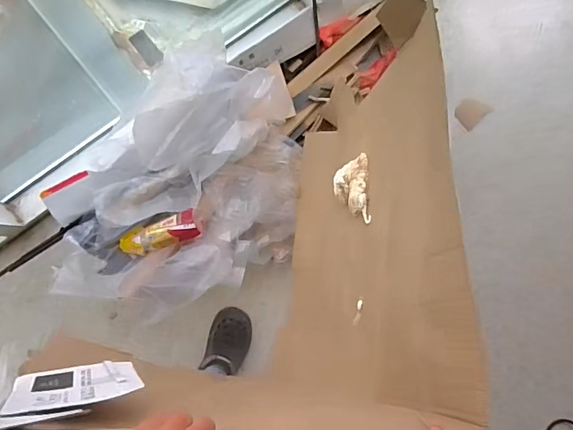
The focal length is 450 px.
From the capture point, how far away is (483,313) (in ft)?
4.891

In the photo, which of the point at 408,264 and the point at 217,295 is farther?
the point at 217,295

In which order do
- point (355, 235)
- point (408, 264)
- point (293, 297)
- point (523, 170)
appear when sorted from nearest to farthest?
point (408, 264) < point (355, 235) < point (293, 297) < point (523, 170)

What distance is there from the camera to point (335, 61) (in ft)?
4.253

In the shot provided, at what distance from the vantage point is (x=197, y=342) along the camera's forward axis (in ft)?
4.224

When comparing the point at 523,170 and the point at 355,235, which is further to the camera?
the point at 523,170

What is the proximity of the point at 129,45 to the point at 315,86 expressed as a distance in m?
0.608

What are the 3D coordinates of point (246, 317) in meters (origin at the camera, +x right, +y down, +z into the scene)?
(-0.118, 0.301, 1.309)

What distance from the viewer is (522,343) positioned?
141.0 cm

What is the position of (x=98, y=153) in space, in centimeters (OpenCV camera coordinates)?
(-47.4, -15.5, 112.2)

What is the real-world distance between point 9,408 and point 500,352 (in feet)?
4.620

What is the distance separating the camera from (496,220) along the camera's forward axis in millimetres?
1477

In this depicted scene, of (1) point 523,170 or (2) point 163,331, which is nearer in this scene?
(2) point 163,331

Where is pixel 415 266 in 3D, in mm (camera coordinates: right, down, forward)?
(204, 81, 706)

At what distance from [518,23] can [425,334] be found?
1309 millimetres

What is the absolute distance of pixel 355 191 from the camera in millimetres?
962

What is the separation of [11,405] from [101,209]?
0.625 m

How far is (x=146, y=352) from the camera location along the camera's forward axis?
1.245m

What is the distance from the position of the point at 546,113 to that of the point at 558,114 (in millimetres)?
44

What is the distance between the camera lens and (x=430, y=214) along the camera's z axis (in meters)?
0.672

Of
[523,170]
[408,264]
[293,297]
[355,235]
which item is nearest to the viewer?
[408,264]

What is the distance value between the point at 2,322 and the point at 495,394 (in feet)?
4.953

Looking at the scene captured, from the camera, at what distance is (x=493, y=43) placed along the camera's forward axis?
4.852 feet
